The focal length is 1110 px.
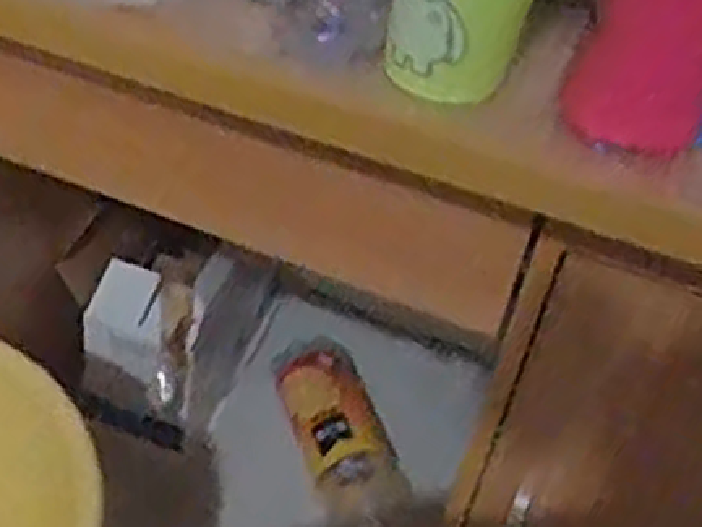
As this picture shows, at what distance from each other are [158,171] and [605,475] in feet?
1.234

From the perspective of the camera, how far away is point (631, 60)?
3.081ft

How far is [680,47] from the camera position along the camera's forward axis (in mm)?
926

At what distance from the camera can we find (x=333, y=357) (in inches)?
52.56

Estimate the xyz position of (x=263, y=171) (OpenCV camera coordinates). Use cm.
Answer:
(-5.8, -6.1, 74.0)

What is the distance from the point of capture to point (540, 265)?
0.713 metres

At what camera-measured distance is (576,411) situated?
0.791 m

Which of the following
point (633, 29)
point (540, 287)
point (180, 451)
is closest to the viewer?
point (540, 287)

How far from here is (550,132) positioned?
24.19 inches

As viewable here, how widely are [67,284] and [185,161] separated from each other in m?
0.486

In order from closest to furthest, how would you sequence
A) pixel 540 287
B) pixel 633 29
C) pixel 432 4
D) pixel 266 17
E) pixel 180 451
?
1. pixel 432 4
2. pixel 266 17
3. pixel 540 287
4. pixel 633 29
5. pixel 180 451

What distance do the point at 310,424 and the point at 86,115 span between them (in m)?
0.637

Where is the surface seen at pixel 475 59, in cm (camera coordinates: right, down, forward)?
(6.5, -10.9, 60.1)

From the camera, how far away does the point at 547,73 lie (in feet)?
2.012

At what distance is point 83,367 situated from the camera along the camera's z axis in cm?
122.6

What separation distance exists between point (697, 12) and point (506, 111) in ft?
1.082

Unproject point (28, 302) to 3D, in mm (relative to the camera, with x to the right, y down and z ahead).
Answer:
(-349, 43, 1180)

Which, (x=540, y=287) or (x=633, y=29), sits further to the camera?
(x=633, y=29)

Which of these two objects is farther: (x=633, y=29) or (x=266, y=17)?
(x=633, y=29)

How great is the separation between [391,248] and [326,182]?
66 mm

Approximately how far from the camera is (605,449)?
801mm

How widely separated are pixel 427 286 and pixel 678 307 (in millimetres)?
159

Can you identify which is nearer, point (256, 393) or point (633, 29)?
point (633, 29)
